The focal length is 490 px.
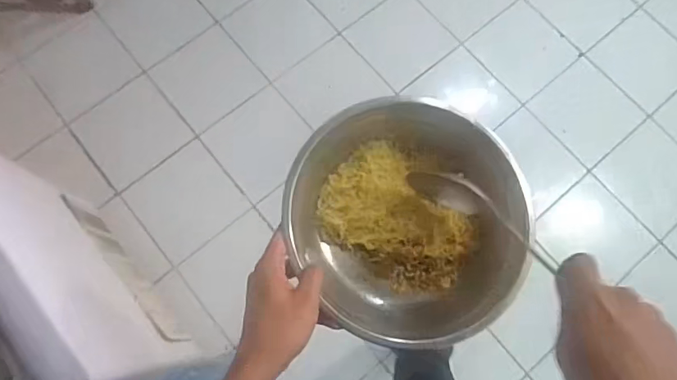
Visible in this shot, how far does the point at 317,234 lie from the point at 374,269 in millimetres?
76

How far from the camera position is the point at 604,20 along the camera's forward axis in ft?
5.356

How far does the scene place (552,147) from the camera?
1611 mm

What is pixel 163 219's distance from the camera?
1.488m

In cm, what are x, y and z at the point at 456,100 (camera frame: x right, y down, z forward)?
(40.3, -30.7, 168.5)

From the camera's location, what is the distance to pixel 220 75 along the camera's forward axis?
1.593 m

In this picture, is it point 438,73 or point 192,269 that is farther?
point 438,73

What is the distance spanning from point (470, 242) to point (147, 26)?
1467 millimetres

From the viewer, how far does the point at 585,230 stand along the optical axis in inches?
63.41

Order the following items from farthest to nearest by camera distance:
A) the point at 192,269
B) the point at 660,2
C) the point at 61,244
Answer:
the point at 660,2
the point at 192,269
the point at 61,244

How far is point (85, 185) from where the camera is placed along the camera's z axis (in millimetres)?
1496

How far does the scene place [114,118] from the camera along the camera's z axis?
154.3 cm

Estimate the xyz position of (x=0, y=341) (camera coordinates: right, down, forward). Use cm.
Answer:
(-44.7, 20.0, 65.0)

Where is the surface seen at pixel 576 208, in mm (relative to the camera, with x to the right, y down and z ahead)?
(783, 61, 1618)

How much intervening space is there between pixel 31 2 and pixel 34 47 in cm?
17.4

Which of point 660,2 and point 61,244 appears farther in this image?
point 660,2

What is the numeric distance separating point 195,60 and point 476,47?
0.937 meters

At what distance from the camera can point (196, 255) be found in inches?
56.59

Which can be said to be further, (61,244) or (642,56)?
(642,56)

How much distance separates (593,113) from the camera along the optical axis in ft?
5.166

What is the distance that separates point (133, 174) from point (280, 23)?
2.266ft

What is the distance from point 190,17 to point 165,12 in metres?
0.082

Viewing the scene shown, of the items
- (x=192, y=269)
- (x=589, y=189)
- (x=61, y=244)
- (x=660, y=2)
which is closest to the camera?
(x=61, y=244)
